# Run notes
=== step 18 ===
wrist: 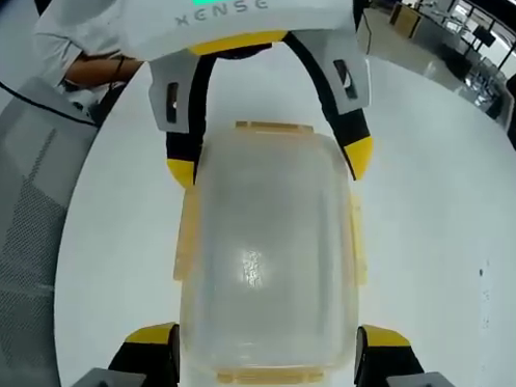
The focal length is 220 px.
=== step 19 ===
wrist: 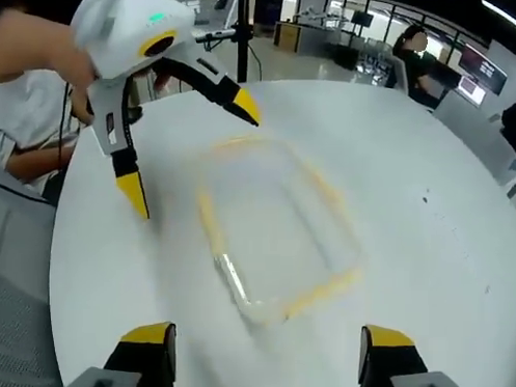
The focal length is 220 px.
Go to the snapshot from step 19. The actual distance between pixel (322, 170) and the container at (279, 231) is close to 12.8 centimetres.
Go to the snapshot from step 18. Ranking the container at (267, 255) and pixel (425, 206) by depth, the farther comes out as pixel (425, 206).
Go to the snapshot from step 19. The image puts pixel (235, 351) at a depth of 15.6 centimetres.
